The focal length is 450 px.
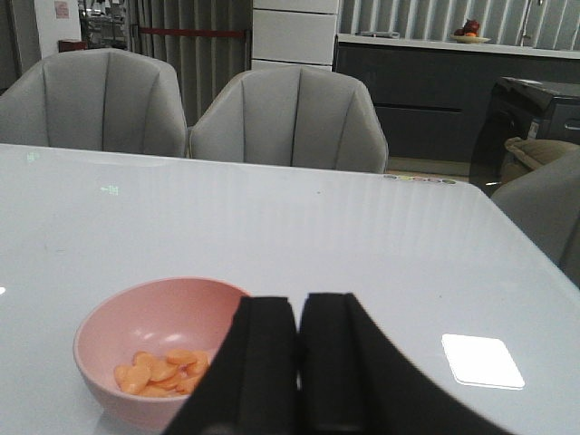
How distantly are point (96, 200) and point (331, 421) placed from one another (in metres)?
0.666

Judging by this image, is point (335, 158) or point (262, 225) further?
point (335, 158)

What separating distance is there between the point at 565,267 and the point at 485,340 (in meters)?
0.419

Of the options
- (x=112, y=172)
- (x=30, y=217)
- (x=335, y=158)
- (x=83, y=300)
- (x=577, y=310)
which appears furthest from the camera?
(x=335, y=158)

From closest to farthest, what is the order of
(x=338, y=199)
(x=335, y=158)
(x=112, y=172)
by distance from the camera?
1. (x=338, y=199)
2. (x=112, y=172)
3. (x=335, y=158)

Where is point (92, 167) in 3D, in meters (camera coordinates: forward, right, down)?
(0.809, -0.350, -0.072)

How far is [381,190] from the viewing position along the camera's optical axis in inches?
30.84

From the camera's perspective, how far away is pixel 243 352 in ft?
0.298

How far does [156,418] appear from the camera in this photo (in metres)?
0.269

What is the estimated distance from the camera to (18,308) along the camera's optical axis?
424 millimetres

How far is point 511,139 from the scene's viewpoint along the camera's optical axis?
5.390 ft

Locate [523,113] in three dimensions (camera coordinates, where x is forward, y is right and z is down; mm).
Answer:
(1717, 900, -356)

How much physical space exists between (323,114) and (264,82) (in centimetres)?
17.4

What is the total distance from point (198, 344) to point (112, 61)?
1.005 meters

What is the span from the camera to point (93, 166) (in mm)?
815

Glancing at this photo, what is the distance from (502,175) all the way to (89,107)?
4.495 ft

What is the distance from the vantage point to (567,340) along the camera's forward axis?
1.423ft

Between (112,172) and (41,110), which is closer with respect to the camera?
(112,172)

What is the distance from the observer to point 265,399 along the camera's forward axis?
7.7 centimetres

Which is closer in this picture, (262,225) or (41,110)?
(262,225)

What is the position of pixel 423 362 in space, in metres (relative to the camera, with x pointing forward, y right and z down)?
(0.392, 0.119, 0.135)

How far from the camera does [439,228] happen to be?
0.654m

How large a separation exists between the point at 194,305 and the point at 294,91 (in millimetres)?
863
